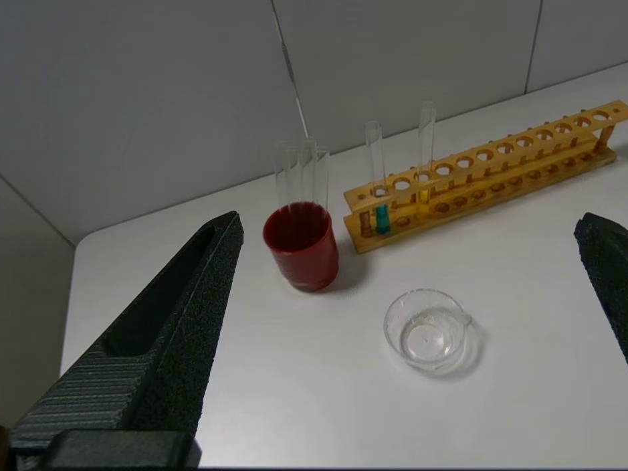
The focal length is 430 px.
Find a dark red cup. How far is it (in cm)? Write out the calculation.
Location: (296, 231)
Edges: (286, 207), (326, 286)
Size in the image = √((326 - 286)² + (286 - 207)²) = 89 px
Actual size ≈ 10.9 cm
Distance = focal length × actual size / size in the image = 430 × 10.9 / 89 = 52.7 cm
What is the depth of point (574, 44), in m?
0.726
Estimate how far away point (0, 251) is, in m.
0.655
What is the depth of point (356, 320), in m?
0.510
